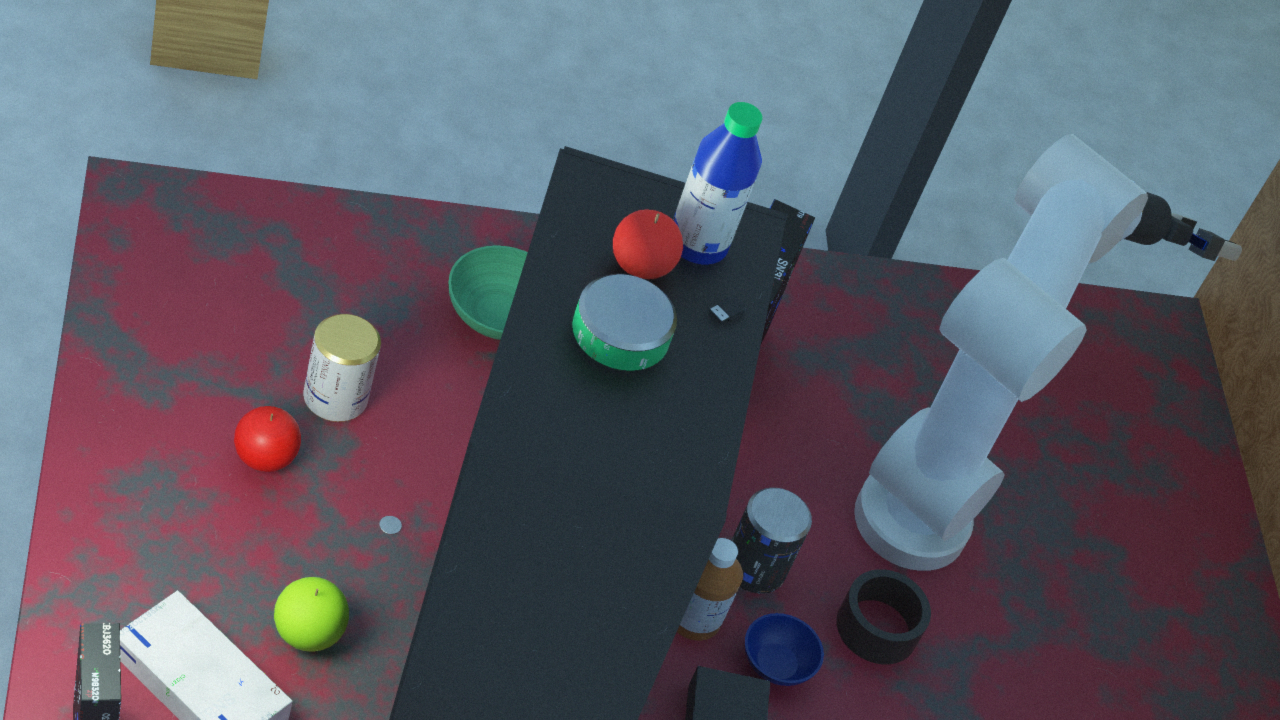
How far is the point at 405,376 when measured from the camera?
2684 millimetres

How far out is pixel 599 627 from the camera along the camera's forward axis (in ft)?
6.560

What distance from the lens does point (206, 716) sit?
229.6cm

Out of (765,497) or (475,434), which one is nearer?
(475,434)

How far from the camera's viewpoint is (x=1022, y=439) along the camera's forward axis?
2.847 m

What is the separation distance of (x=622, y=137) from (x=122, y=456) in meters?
1.652

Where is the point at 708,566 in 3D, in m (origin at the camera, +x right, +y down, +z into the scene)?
(0.073, 0.221, 2.468)

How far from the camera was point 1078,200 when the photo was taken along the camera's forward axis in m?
2.619

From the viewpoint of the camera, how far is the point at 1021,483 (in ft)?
9.187

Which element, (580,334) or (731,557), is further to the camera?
(731,557)

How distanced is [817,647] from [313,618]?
0.561 meters

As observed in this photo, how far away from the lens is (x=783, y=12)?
4.322 m

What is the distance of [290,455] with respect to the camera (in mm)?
2522

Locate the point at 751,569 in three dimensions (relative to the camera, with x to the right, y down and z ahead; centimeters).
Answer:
(12.4, 23.4, 256.5)

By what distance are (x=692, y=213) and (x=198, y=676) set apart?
737 millimetres

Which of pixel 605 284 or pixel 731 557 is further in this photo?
pixel 731 557

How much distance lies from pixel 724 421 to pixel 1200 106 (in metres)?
2.750

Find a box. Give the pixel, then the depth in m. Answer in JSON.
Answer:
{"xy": [98, 673], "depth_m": 2.164}
